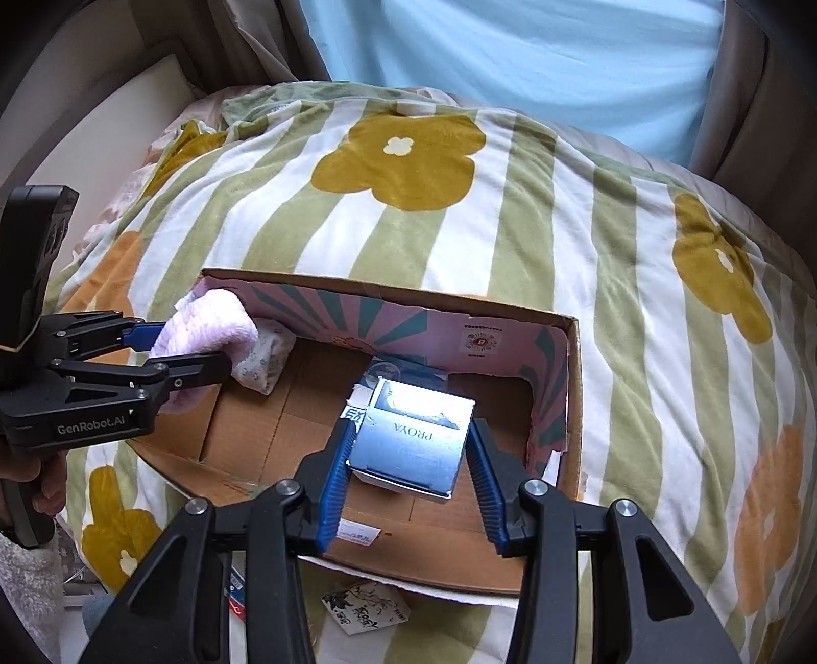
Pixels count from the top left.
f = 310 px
Prompt: Against the blue box marked PROVA located at (414, 440) as a reference, what is the depth of the black-and-white patterned packet located at (365, 606) relative to the camera? Answer farther or closer.
Options: closer | farther
Response: farther

Prompt: if the fingers only open to 5.2 cm, is the blue box marked PROVA located at (414, 440) narrow enough for them?
Options: No | Yes
Response: Yes

Prompt: Which way, up or down in the image, would the blue box marked PROVA located at (414, 440) have to slide to end up at the black-and-white patterned packet located at (365, 606)?
Options: up | down
Response: down

